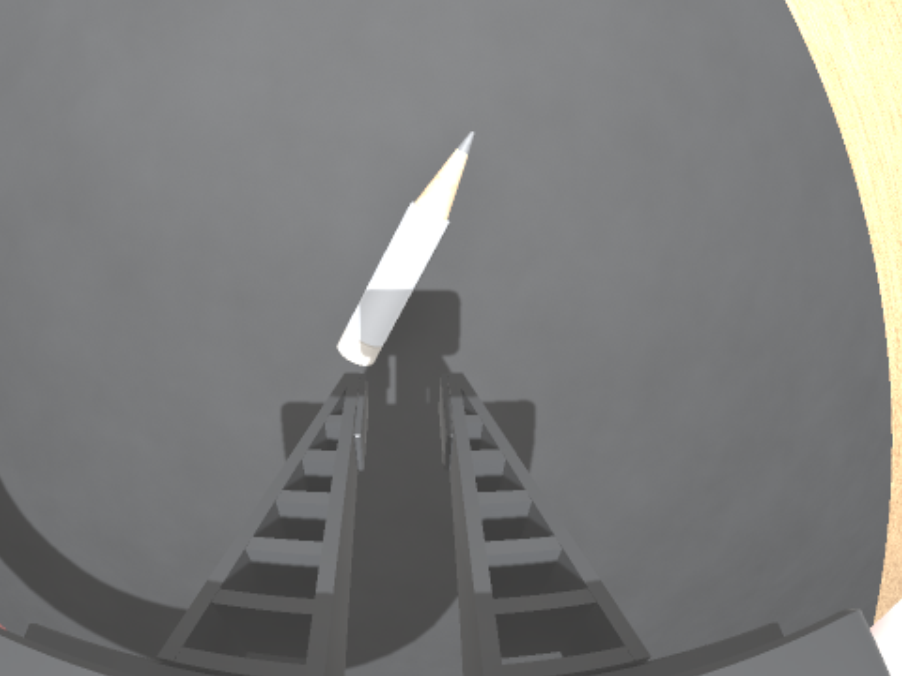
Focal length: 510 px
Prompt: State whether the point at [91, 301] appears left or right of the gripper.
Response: From what I can see, left.

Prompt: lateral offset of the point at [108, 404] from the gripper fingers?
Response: 0.164 metres left.

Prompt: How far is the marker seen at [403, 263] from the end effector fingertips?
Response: I estimate 0.101 metres.

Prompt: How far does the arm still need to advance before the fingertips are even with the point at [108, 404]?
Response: About 0.092 metres along the axis.

